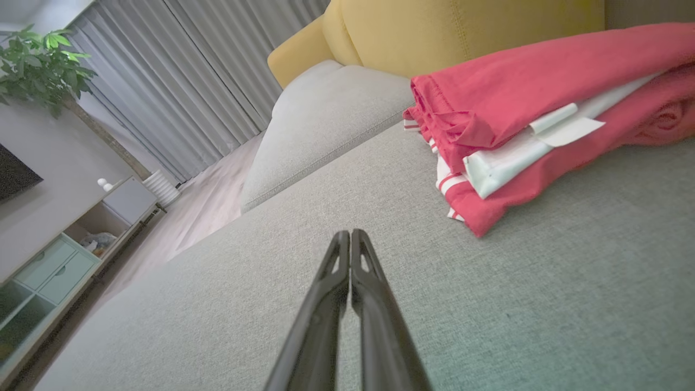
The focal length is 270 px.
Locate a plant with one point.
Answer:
(43, 65)

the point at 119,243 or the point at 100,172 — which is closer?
the point at 119,243

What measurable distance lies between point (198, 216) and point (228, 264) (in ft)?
6.662

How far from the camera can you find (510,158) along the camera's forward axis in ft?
0.556

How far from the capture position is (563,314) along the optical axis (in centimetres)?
12.6

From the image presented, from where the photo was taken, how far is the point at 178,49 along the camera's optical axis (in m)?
3.016

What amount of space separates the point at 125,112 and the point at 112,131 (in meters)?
0.337

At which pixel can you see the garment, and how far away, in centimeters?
[520,97], 17.9 centimeters

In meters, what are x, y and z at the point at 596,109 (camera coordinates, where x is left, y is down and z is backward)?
(-0.148, -0.064, -0.153)

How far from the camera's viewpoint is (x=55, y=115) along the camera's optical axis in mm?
2495

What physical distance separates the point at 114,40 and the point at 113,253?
8.160 ft

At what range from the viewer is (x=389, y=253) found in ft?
0.663

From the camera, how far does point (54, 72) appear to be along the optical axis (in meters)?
2.246

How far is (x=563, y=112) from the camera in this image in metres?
0.156

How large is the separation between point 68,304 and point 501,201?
99.34 inches

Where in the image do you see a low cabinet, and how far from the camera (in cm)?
(54,261), 169.8 cm

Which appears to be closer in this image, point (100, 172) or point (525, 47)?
point (525, 47)

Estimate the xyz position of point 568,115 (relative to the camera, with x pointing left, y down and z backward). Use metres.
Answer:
(-0.131, -0.061, -0.155)

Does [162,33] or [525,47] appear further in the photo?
[162,33]

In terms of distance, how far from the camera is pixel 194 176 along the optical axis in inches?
147.50
